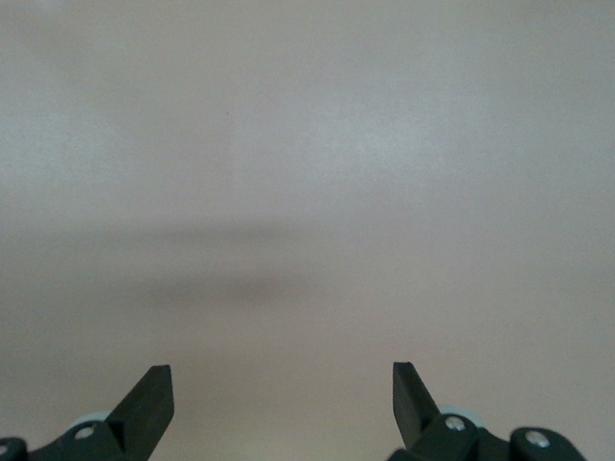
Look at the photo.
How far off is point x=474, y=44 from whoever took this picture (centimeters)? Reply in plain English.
Seen from the camera, point x=474, y=44 lies at a depth of 57.3 centimetres.
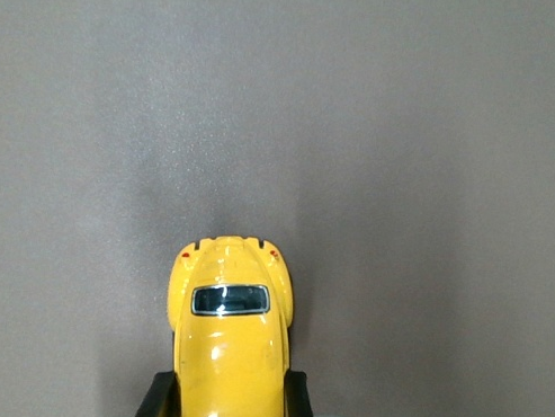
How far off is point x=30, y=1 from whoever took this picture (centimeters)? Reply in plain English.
Seen from the camera, point x=30, y=1 lies at a depth of 17.8 centimetres.
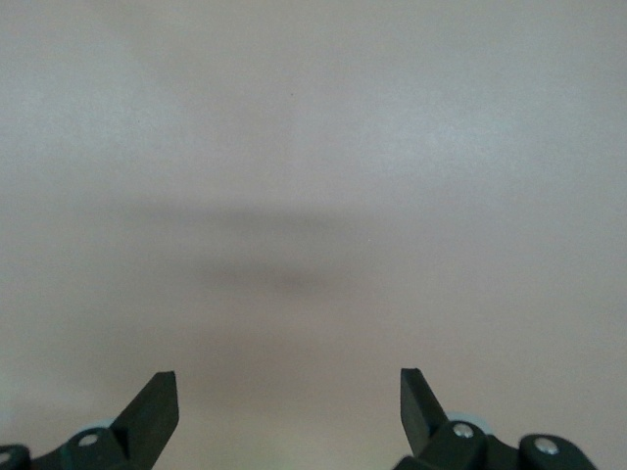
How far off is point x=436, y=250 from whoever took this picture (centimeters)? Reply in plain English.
Seen from the camera, point x=436, y=250 lies at a depth of 56.9 centimetres.
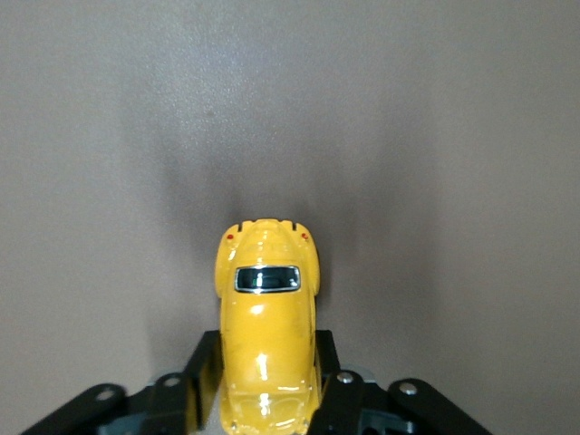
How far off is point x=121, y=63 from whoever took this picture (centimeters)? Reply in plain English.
Seen from the camera, point x=121, y=63 lies at a depth of 16.1 centimetres.
